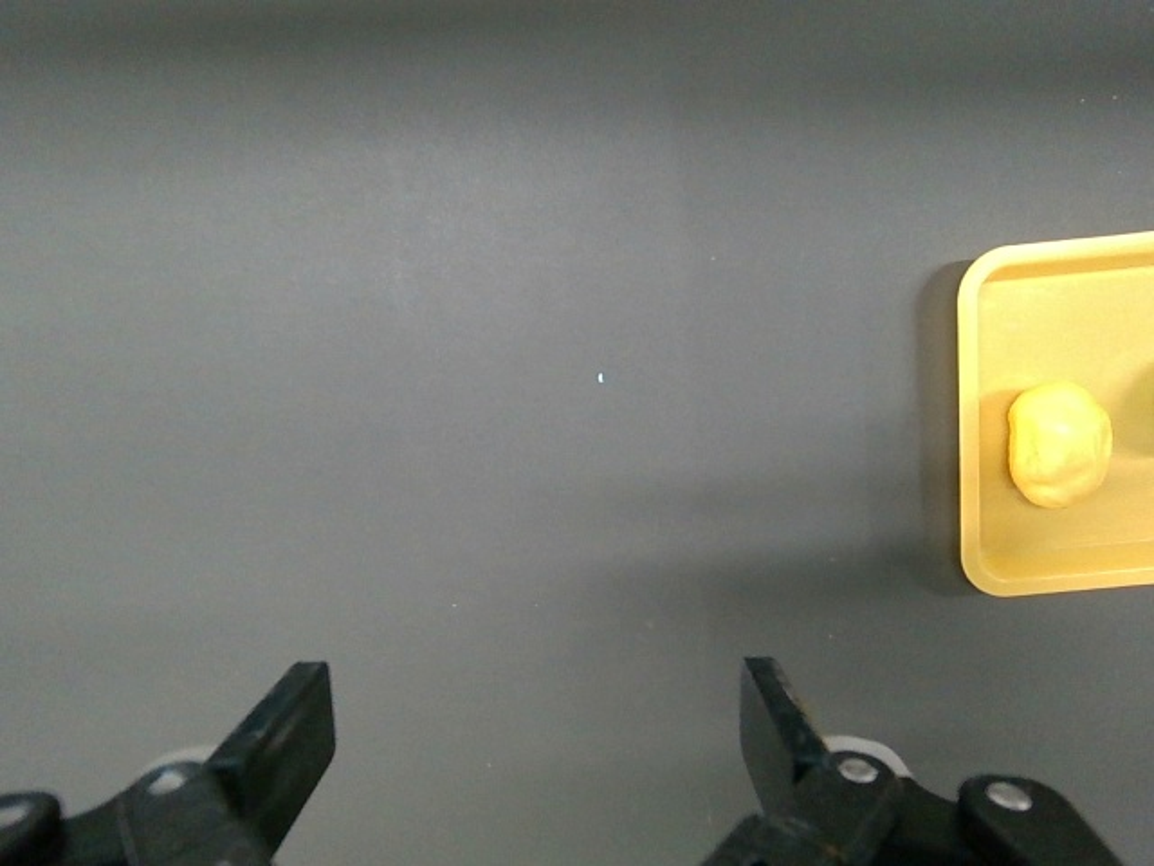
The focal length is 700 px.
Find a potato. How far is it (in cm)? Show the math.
Pixel: (1061, 444)
Opposite edges: (1059, 381), (1059, 507)
Apparent size = 507 - 381 = 126 px
Physical size ≈ 9.4 cm
Depth = focal length * physical size / apparent size = 700 * 9.4 / 126 = 52.2 cm
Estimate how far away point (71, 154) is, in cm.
51.8
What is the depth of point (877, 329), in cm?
53.3
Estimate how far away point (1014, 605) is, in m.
0.566
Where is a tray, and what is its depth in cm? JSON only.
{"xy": [985, 359], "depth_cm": 53.3}
